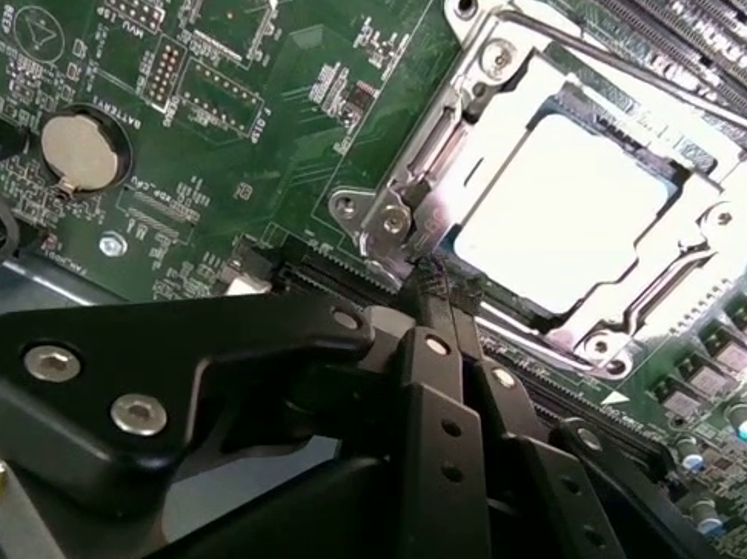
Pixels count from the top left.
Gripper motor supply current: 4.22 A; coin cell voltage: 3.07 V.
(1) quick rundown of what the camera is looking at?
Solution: A close-up of a computer motherboard, with a processor held in a metal socket frame at the upper right and a coin cell at the left. A robot gripper reaches in from the bottom, with its fingertips near the lower left of the socket. There are also long slots, small connectors and lots of surface-mount parts on the board.
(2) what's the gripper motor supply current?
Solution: The gripper motor supply current is 4.22 A.
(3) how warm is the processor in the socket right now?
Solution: Can't tell the processor's temperature from a photo.
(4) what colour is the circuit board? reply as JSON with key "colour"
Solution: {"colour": "green"}
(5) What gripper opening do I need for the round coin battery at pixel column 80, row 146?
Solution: ~2.2 cm
